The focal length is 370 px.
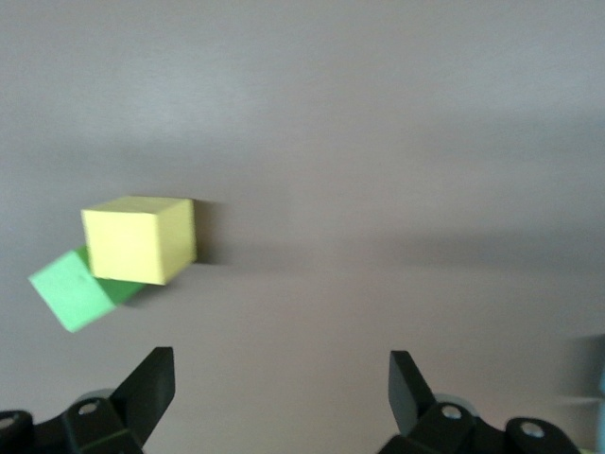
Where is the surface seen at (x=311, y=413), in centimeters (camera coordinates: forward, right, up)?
(38.7, 0.6, -19.4)

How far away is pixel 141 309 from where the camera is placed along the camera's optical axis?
381 mm

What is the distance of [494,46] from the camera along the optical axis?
0.266m

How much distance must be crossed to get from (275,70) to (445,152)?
5.97 inches

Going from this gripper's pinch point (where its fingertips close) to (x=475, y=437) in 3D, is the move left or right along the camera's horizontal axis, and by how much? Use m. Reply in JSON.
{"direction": "right", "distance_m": 0.057}

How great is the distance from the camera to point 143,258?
29.2 centimetres

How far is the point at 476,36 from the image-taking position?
0.266m

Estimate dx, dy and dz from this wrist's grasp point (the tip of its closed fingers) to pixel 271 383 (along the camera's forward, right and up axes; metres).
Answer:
(0.219, -0.025, -0.098)

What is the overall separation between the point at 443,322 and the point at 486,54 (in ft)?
0.734

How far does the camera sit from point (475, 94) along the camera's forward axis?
27.7 centimetres

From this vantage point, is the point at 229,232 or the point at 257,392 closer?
the point at 229,232

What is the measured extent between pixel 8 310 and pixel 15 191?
145 mm

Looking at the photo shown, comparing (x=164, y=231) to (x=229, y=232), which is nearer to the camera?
(x=164, y=231)

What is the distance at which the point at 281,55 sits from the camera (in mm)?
290

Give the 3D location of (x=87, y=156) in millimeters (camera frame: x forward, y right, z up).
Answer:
(340, -204, 70)

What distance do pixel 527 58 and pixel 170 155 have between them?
295 mm

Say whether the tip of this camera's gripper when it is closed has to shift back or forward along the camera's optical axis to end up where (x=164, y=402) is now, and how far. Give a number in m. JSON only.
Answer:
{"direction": "back", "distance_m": 0.023}

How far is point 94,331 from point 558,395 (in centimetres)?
47.3

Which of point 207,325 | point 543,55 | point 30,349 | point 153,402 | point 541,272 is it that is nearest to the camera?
point 153,402

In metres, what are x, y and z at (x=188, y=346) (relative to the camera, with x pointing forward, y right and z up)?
(0.386, -0.123, -0.122)

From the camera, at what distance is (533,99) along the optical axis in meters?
0.272

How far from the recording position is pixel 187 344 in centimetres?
38.5

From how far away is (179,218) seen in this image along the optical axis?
0.315 m

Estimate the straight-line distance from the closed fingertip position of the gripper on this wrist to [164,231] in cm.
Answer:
17.7

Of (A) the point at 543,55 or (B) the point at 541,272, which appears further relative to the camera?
(B) the point at 541,272

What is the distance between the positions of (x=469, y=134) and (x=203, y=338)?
0.314 metres

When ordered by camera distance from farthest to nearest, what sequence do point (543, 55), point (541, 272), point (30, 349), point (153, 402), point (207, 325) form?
point (30, 349) → point (207, 325) → point (541, 272) → point (543, 55) → point (153, 402)
